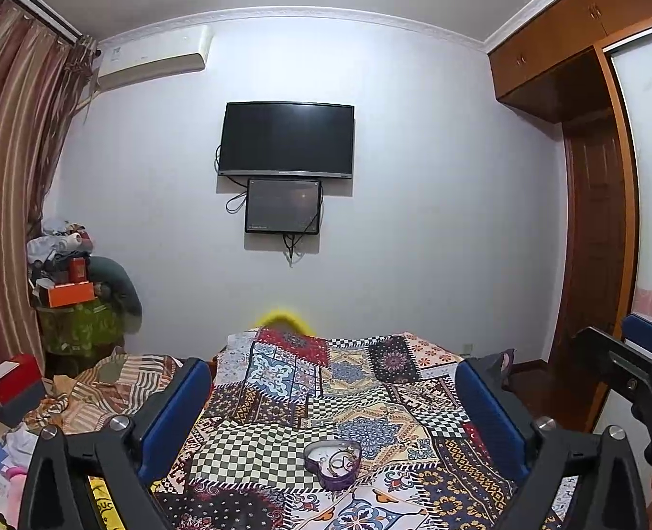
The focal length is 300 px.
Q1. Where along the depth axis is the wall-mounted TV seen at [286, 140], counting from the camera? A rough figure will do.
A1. 149 cm

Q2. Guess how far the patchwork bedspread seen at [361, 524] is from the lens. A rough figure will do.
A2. 26 cm

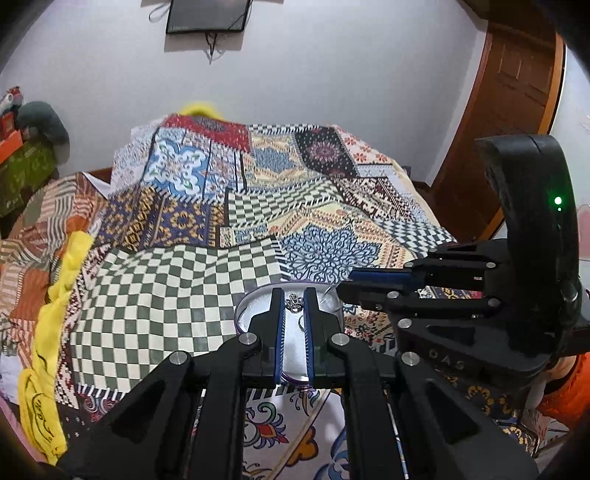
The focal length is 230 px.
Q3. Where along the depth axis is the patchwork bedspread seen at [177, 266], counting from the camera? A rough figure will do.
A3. 24 cm

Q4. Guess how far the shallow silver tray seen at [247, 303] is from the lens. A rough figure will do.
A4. 20 cm

